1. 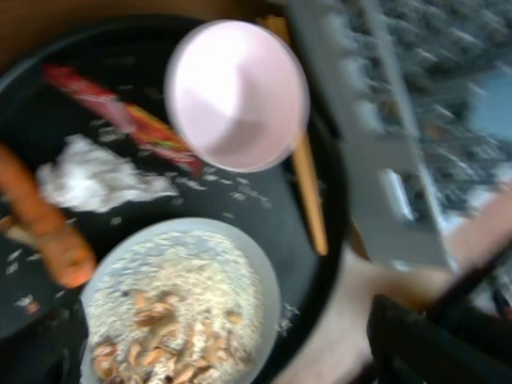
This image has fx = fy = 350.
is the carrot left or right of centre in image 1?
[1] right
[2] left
2
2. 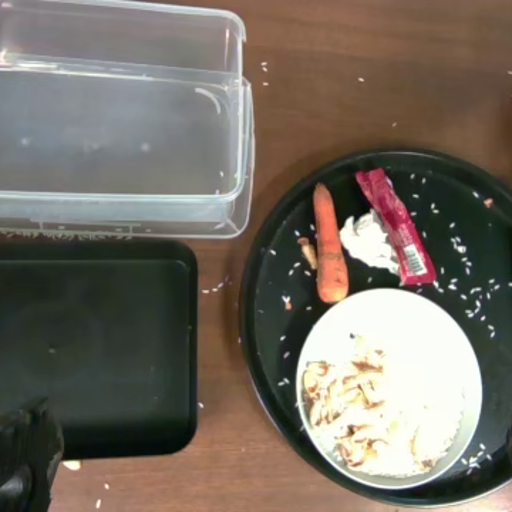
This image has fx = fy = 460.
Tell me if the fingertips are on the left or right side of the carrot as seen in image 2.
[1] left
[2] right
1
